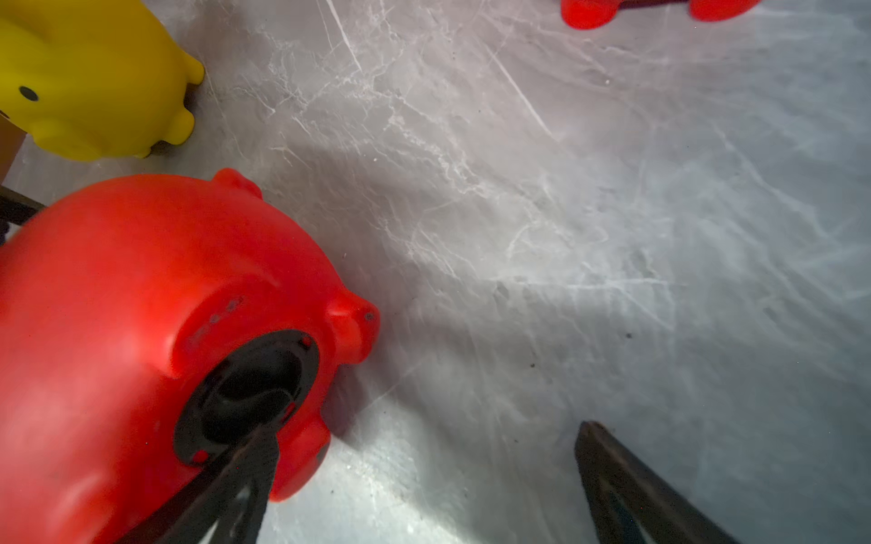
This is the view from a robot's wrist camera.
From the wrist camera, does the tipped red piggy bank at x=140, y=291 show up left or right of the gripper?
left

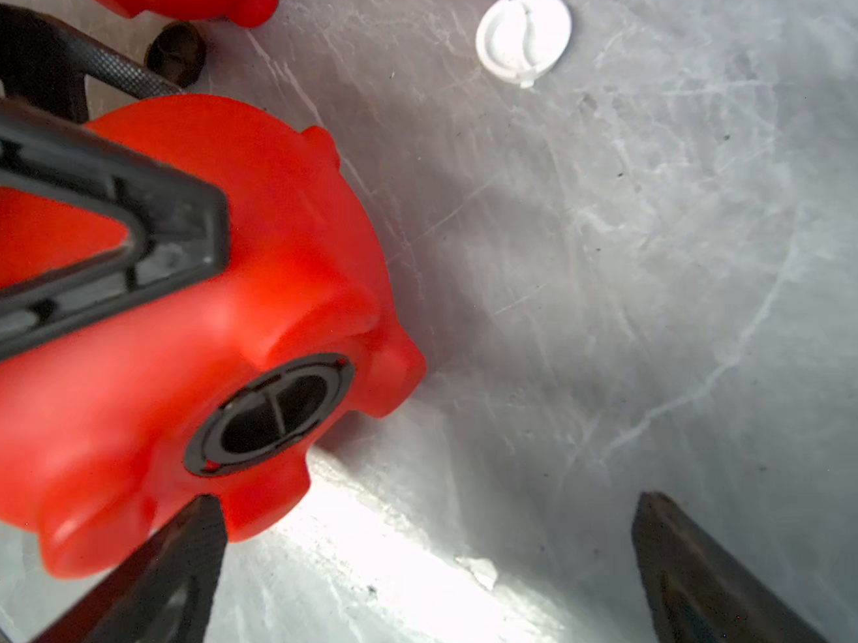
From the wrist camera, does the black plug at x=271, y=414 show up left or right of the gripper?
left

